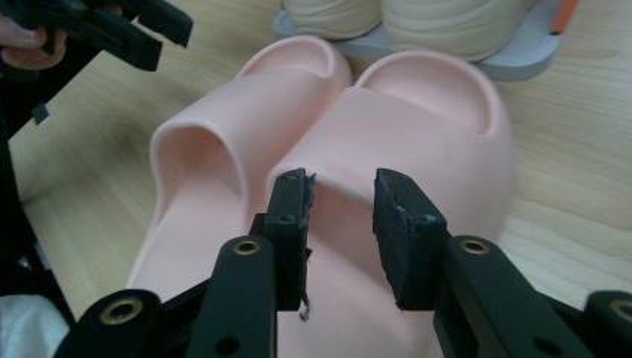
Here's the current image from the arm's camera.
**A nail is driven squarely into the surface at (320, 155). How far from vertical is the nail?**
21 deg

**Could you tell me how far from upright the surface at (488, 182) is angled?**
29 deg

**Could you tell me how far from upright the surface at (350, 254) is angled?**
81 deg

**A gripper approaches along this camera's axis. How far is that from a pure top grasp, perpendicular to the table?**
36 deg

